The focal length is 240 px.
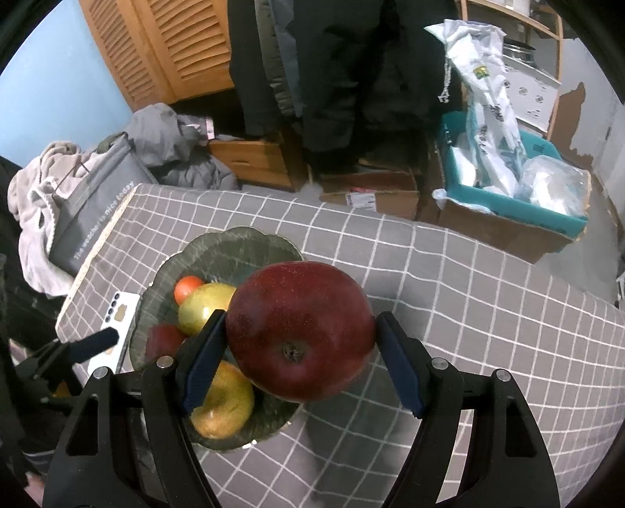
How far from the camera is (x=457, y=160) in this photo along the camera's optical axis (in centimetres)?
38.0

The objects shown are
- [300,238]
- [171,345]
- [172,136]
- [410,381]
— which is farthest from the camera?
[172,136]

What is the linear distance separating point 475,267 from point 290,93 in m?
0.450

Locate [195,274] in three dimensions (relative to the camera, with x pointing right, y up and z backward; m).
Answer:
(-0.146, -0.029, -0.307)

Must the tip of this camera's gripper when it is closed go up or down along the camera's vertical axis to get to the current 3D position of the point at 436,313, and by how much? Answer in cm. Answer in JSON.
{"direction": "down", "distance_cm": 2.1}

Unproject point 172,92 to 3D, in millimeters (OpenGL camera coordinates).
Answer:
(-454, 562, -615)

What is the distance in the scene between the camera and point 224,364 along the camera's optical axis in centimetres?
18.8

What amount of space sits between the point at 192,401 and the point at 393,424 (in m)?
0.178

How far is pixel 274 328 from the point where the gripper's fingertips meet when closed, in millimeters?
41

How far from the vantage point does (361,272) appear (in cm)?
25.2

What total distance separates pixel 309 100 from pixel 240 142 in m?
0.433

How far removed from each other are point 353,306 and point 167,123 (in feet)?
2.595

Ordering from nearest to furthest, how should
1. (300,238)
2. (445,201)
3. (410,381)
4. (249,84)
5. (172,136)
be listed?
1. (410,381)
2. (300,238)
3. (445,201)
4. (249,84)
5. (172,136)

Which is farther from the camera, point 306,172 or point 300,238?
point 306,172

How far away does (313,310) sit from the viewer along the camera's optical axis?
9.1 centimetres

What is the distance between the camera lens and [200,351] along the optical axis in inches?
3.11

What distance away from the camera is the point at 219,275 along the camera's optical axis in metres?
0.305

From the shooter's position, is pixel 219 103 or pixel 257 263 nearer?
pixel 257 263

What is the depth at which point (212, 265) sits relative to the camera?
1.029 feet

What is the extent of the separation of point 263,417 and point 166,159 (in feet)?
2.482

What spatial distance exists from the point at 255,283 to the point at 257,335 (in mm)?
23

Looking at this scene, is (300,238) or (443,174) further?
(443,174)

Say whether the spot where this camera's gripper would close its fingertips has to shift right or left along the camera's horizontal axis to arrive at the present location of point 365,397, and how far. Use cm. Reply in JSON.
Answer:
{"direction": "right", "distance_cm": 5.3}

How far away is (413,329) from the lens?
0.648 ft

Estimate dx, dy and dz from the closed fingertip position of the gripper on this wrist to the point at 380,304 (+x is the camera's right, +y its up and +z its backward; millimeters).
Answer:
(74, -13, -91)

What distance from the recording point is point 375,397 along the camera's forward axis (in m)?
0.172

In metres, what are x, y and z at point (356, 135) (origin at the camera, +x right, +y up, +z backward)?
(0.133, 0.288, -0.533)
